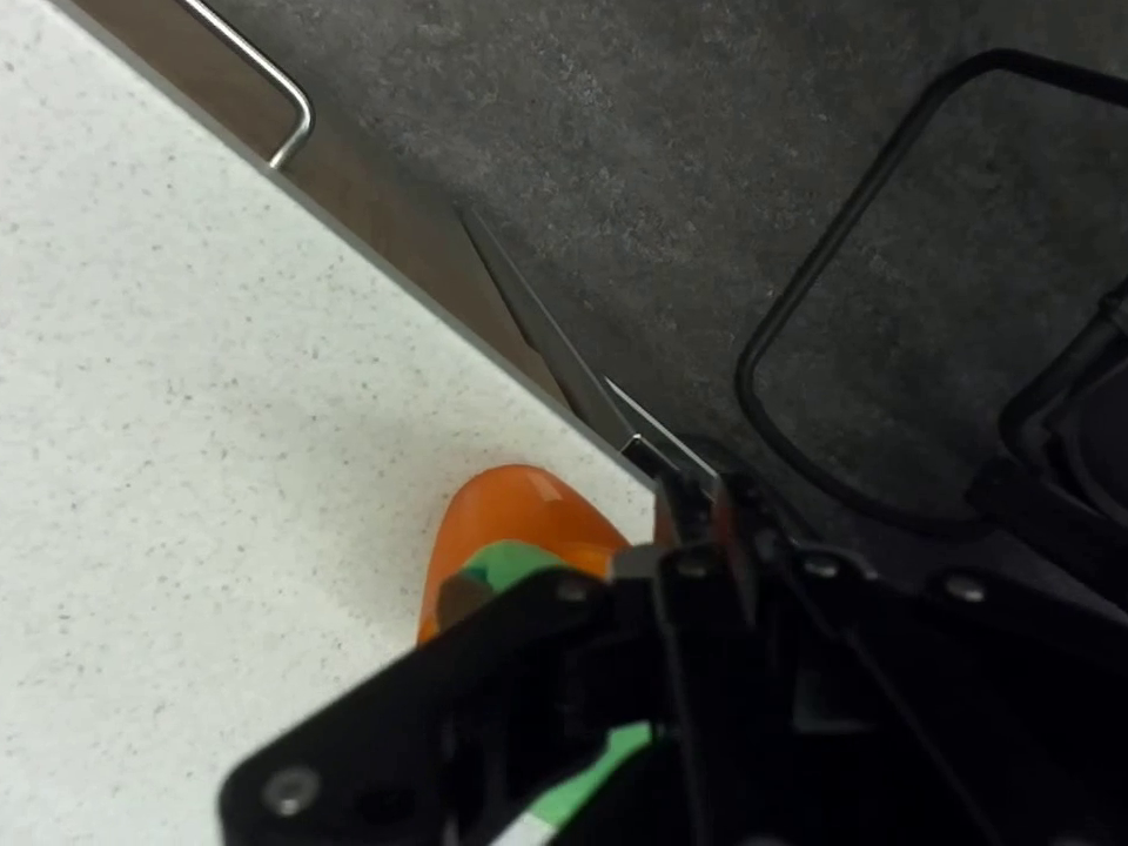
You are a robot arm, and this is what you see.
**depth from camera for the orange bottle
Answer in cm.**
26.8

